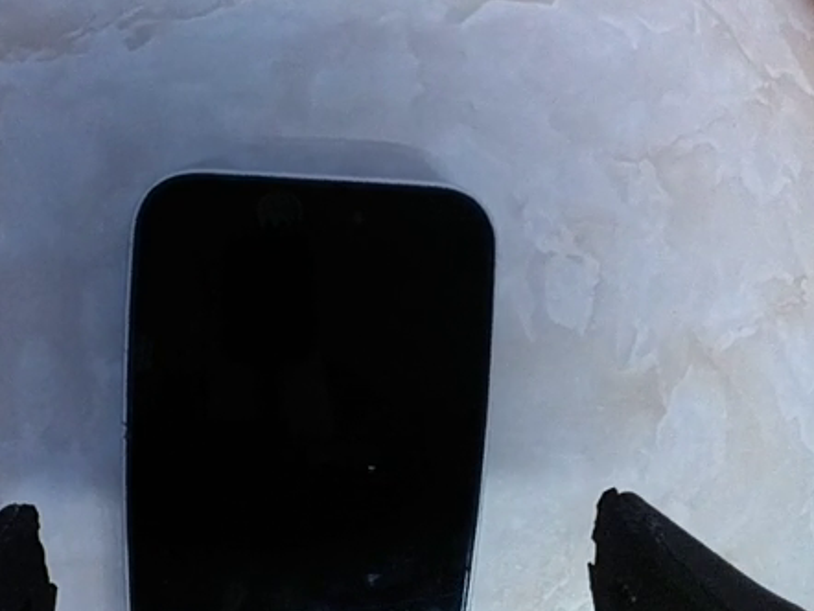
Seen from the wrist camera, the phone located at [306, 378] is offset from the fingertips by 0.002 m to the left.
In the pointing direction, the distance still to close between the jaws and the phone located at [306, 378] is 0.032 m.
